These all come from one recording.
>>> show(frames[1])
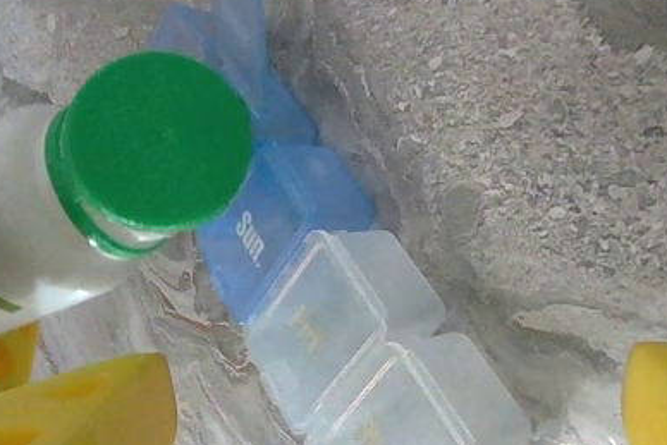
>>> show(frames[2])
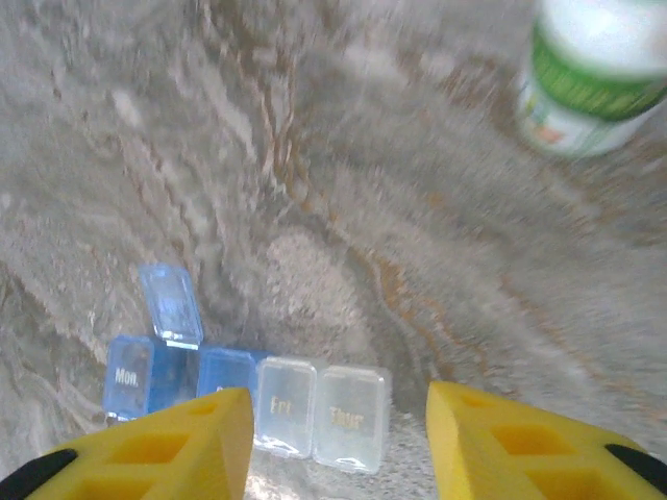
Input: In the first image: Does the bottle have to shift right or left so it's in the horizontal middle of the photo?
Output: right
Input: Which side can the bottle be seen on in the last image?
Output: right
